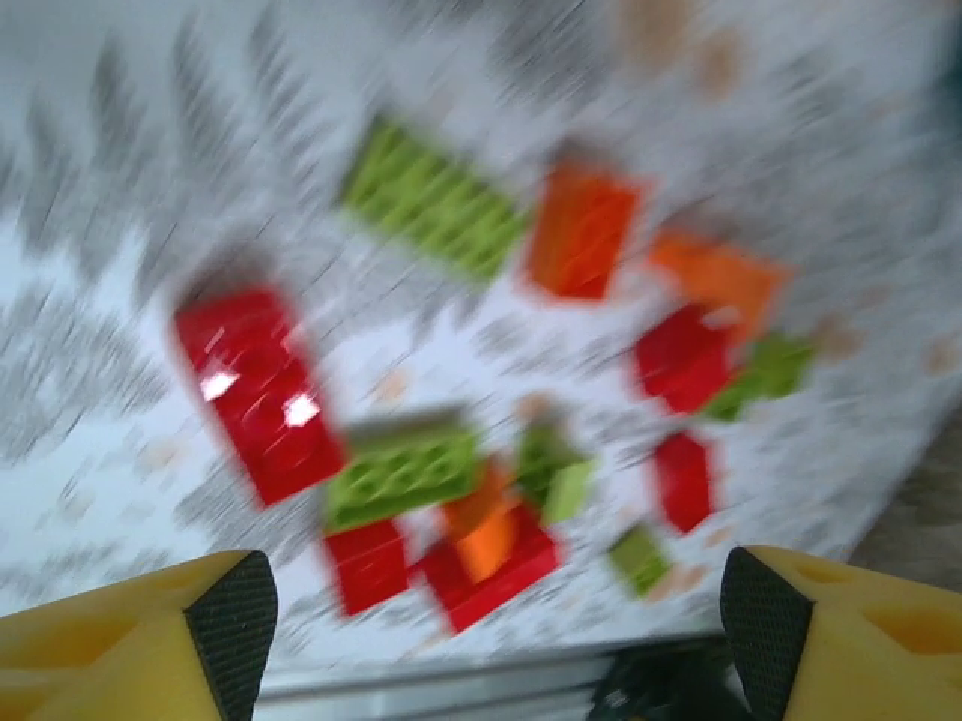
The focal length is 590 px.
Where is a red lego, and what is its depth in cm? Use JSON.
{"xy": [238, 341], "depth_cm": 15.9}
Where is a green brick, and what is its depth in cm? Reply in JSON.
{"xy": [426, 199], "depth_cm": 18.4}
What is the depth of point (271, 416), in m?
0.174
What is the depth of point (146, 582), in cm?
7.8
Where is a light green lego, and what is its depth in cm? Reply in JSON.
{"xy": [639, 562], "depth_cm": 34.5}
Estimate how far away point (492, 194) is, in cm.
19.6
